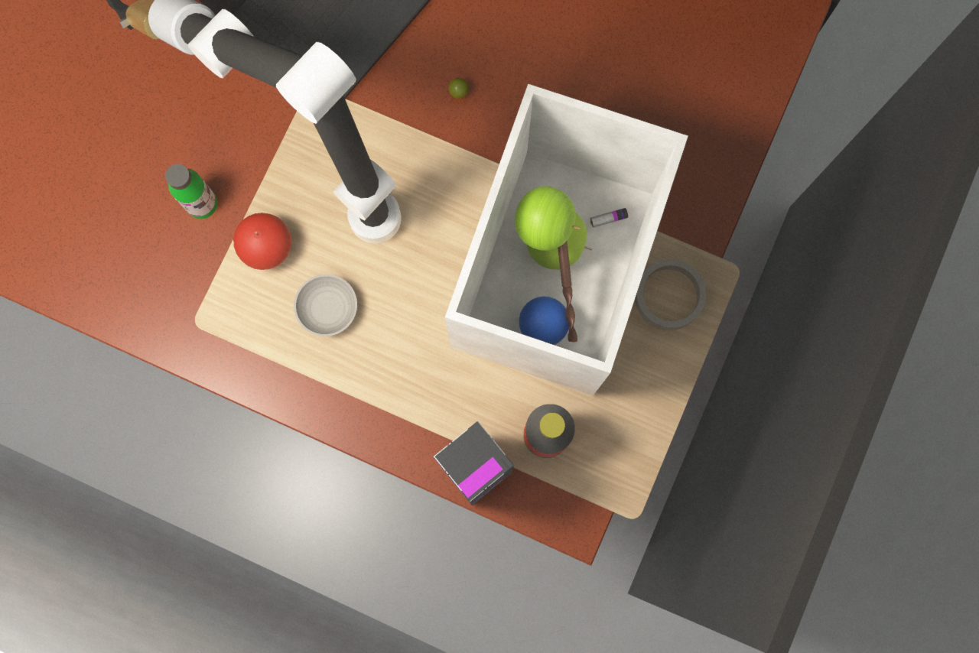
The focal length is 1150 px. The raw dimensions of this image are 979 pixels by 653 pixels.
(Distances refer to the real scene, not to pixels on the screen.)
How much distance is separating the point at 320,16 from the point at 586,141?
43.5 cm

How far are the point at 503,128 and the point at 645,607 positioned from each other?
1.17 m

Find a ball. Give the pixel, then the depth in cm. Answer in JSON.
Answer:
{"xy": [458, 88], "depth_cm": 158.1}

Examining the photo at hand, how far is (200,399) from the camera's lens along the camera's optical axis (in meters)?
2.42

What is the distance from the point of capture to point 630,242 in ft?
5.13

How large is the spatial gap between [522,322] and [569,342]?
0.08 metres

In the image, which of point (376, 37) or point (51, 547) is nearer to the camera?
point (51, 547)

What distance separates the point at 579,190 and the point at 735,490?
1.684 feet

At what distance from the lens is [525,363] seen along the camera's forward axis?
57.46 inches

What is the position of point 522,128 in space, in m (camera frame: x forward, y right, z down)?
(1.389, 0.040, -0.240)

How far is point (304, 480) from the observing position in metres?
2.39

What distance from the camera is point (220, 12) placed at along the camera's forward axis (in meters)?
1.33

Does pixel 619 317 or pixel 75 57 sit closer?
pixel 619 317

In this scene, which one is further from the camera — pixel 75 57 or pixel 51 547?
pixel 75 57

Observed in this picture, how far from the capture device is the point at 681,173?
1.59 metres

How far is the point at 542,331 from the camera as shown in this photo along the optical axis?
1481 millimetres

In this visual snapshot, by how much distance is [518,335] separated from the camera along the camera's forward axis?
1322 millimetres

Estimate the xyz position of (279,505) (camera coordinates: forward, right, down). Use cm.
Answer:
(238.1, -43.4, 36.9)
